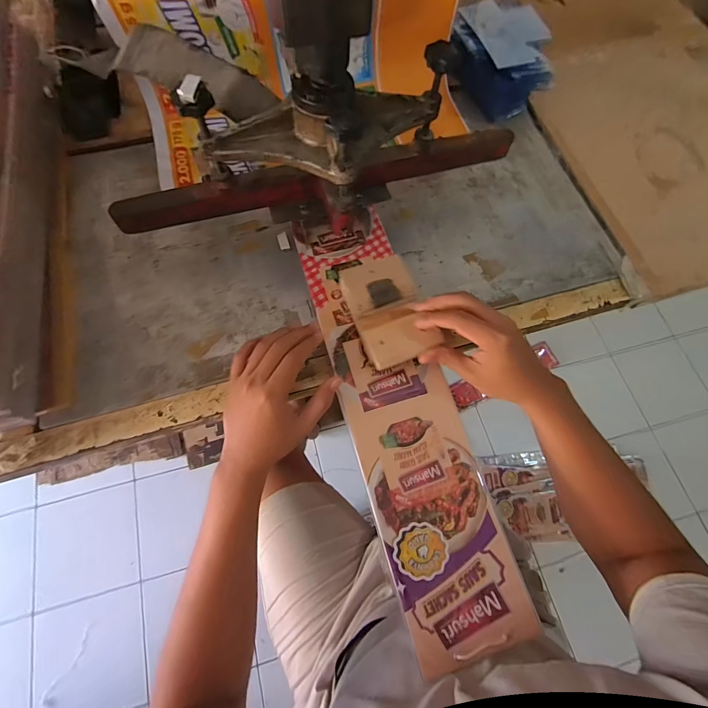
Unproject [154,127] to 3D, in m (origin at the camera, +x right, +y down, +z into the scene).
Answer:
(-0.306, -0.347, 0.556)

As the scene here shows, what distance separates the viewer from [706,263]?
1.722ft

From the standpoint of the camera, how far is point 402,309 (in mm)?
409

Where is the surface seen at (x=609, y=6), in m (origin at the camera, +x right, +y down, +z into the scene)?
(0.526, -0.715, 0.747)

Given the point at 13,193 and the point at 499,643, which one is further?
the point at 13,193

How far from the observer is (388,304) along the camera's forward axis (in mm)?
413

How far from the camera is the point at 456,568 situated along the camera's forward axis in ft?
1.225

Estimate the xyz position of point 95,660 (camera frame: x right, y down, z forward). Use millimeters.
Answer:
(-780, 926, 1096)

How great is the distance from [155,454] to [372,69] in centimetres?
127.7

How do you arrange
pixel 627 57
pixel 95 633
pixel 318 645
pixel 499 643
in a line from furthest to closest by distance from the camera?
pixel 95 633 → pixel 627 57 → pixel 318 645 → pixel 499 643

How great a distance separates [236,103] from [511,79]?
1.440 feet

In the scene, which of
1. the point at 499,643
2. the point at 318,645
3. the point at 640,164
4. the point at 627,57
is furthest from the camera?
the point at 627,57

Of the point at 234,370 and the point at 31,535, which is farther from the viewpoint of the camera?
the point at 31,535

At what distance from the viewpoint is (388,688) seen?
1.154ft

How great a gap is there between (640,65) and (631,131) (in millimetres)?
169

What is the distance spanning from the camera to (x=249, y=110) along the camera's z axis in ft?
1.318

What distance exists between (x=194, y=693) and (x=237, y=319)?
1.231ft

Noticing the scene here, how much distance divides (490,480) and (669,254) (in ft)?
3.044

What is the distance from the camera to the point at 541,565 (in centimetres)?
119.4

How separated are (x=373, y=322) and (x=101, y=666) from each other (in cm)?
143.9

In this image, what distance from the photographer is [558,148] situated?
1.908ft

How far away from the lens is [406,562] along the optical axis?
1.217 feet

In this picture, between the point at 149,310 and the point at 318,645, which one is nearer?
the point at 149,310
